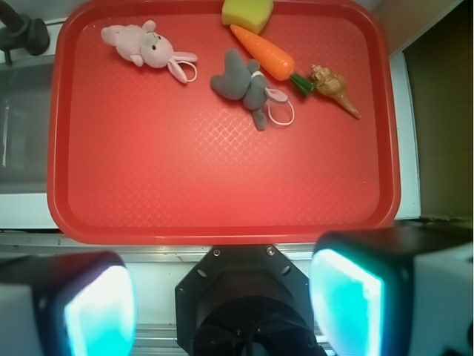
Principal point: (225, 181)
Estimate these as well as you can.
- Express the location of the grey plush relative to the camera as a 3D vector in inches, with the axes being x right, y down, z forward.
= 0.7, -4.1, 9.9
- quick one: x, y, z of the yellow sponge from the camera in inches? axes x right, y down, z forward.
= 1.0, -7.6, 10.5
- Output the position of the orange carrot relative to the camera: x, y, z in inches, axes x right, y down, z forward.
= 1.7, -5.7, 10.6
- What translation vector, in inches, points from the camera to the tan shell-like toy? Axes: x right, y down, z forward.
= 4.9, -4.1, 10.6
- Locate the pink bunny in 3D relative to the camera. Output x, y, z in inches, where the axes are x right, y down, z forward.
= -3.4, -5.7, 10.1
